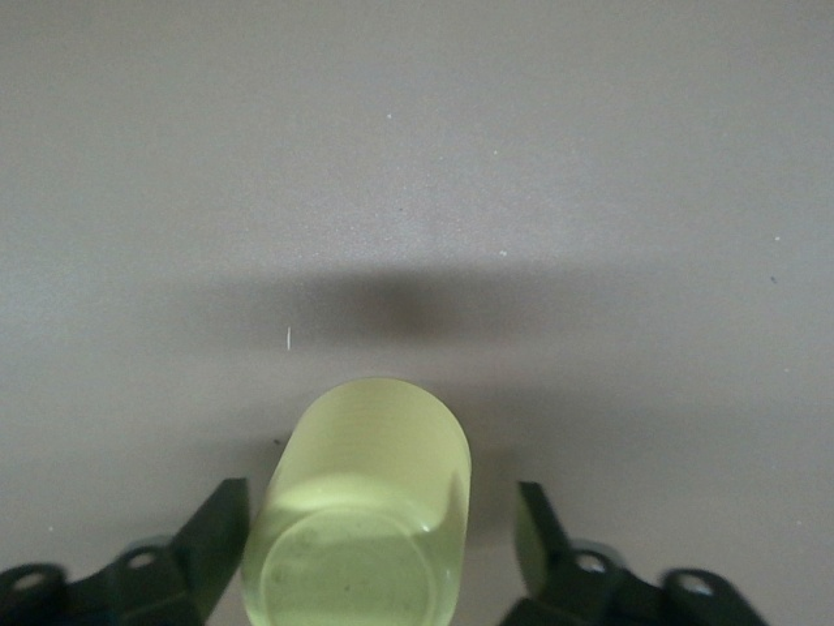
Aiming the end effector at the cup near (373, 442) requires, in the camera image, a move up.
